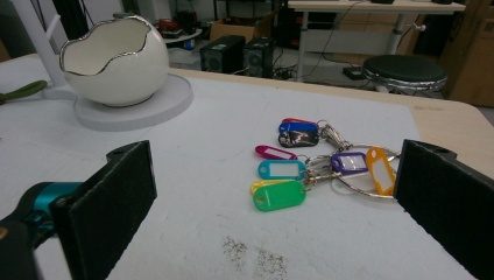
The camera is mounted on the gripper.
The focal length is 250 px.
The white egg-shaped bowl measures 126 mm across.
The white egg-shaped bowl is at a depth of 285 mm.
